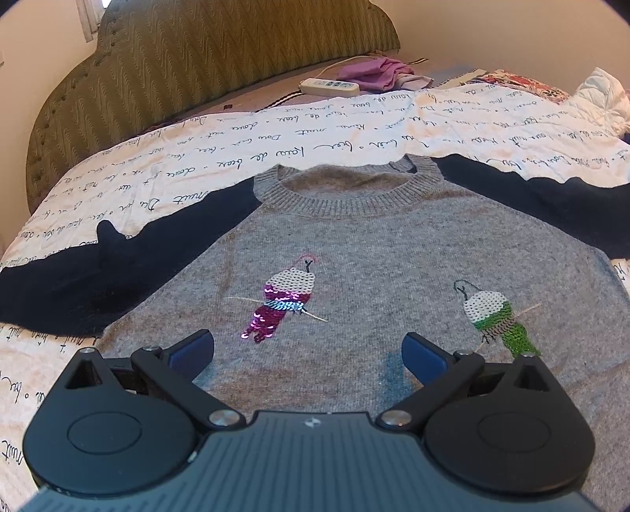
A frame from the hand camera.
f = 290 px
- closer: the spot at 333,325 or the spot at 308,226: the spot at 333,325
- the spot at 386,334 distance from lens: 17 cm
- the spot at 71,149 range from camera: 58 cm
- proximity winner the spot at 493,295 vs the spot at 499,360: the spot at 499,360
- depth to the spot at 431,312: 17 cm
